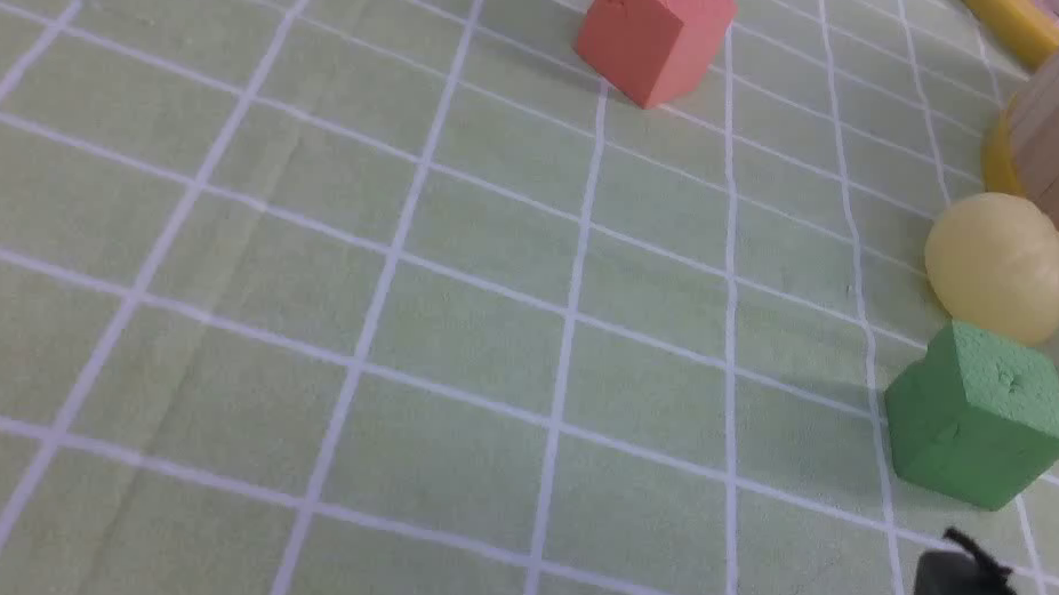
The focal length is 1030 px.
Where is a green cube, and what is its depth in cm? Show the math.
Location: (973, 400)
Opposite edges: (949, 495), (1009, 340)
Size in the image = √((1009 - 949)² + (495 - 340)²) = 166 px
Actual size ≈ 4.7 cm
Depth = focal length × actual size / size in the image = 1030 × 4.7 / 166 = 29.2 cm
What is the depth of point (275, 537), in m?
0.201
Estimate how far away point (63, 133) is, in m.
0.241
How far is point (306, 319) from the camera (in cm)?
23.7
